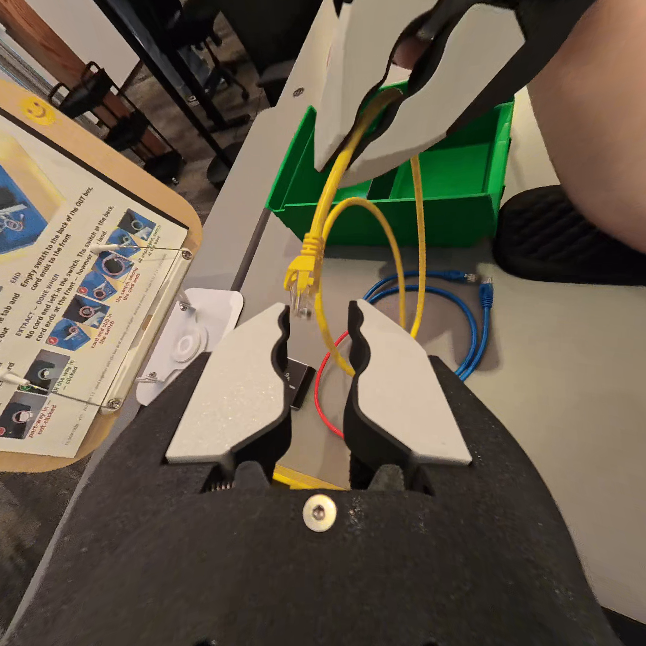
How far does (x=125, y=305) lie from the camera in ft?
1.021

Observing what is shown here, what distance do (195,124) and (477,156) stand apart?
1915mm

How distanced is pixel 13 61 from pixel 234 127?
2815 millimetres

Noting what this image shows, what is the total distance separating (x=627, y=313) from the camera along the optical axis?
0.272m

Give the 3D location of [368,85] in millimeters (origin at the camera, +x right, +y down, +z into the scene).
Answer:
(19, -99, 113)

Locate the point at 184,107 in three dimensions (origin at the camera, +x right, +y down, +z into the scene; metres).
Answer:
(-0.824, -1.278, 1.610)

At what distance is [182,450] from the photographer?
6.3 centimetres

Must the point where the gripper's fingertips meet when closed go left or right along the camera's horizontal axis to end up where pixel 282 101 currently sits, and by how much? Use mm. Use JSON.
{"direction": "left", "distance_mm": 111}

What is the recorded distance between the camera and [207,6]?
6.490 ft

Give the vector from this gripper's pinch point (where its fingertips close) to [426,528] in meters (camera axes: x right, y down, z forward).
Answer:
(0.019, 0.045, -0.096)

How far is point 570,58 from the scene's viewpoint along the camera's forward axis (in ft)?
0.604

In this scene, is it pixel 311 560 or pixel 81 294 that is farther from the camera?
pixel 81 294

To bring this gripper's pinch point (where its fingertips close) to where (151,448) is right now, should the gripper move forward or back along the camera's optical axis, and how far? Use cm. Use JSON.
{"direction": "back", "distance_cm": 8.1}

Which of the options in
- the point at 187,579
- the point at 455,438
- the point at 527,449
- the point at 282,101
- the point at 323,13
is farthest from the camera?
the point at 323,13

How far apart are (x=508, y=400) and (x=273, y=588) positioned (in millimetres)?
315

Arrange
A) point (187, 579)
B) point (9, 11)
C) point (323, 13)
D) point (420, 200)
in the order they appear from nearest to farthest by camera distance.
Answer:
point (187, 579) < point (420, 200) < point (323, 13) < point (9, 11)

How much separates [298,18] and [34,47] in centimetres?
207.9

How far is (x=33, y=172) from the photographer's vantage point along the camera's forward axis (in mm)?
266

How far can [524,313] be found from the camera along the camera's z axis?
0.306 metres

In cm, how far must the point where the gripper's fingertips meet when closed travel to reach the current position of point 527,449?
26.4

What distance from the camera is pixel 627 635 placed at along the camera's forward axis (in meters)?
0.191

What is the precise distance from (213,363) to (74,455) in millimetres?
311

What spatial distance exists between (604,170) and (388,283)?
223mm

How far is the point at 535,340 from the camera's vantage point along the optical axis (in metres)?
0.292

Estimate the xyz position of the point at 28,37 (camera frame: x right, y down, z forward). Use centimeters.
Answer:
(-193.0, -187.1, 177.8)

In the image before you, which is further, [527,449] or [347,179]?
[527,449]

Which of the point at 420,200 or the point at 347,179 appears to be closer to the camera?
the point at 347,179
